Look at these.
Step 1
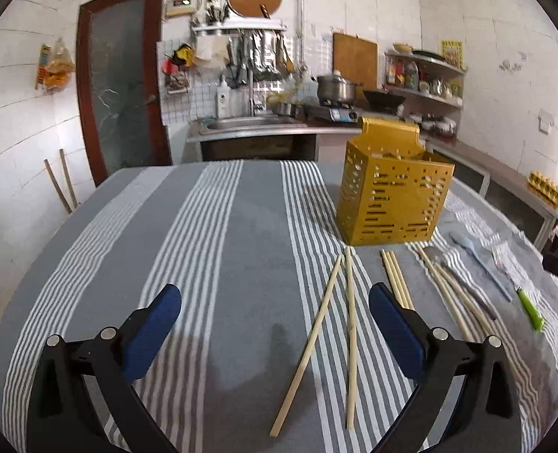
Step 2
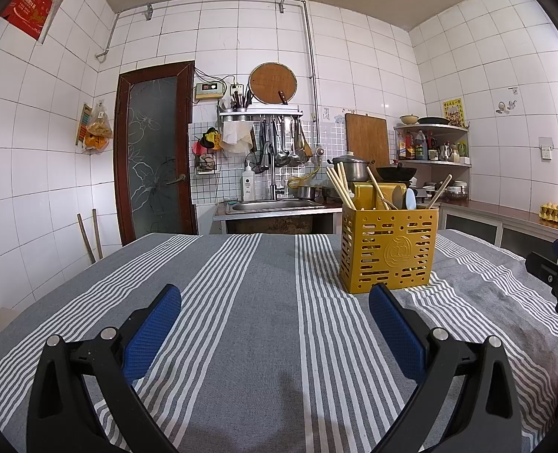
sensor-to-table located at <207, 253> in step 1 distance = 0.276 m.
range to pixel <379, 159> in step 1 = 0.234 m.
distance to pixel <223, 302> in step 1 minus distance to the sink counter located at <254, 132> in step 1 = -0.705 m.
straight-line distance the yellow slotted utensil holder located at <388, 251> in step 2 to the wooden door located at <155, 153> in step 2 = 1.632 m.
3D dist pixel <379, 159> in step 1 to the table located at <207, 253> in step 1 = 0.235 m.
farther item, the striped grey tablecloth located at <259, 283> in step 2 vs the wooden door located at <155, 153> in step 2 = The wooden door.
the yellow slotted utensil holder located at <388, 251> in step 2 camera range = 0.307 m.
